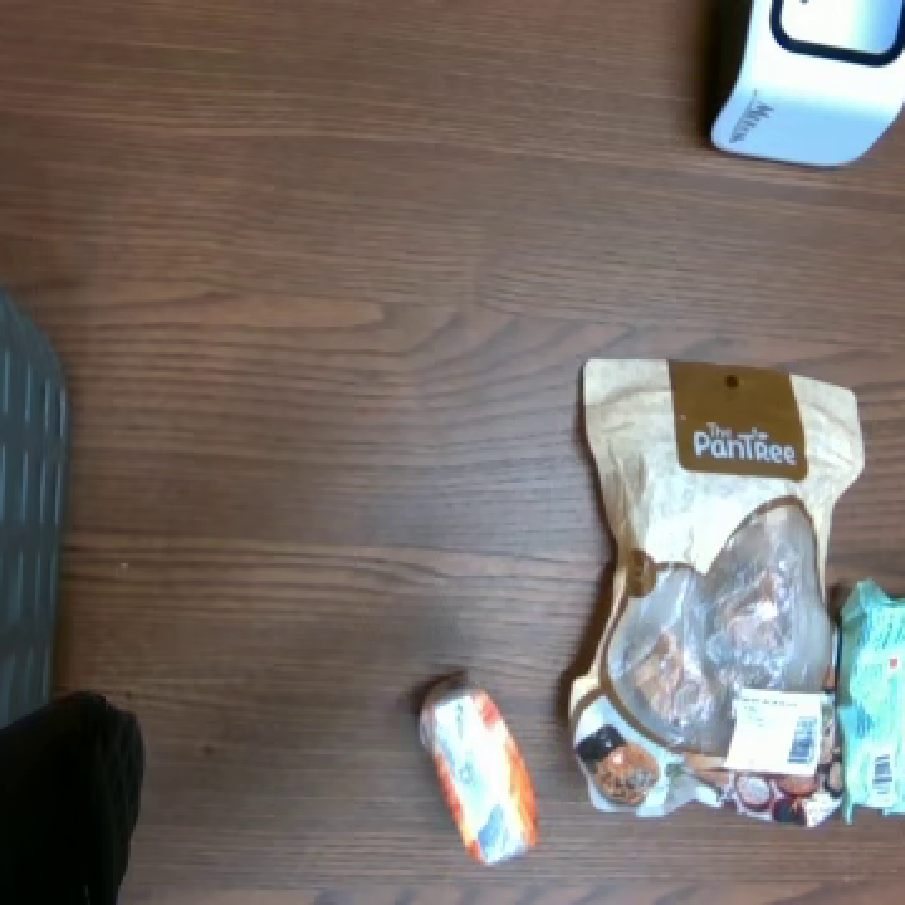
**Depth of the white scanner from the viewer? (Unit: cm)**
Approx. 39.7 centimeters.

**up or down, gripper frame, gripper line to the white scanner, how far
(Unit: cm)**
7.4 centimeters up.

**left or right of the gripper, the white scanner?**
Right.

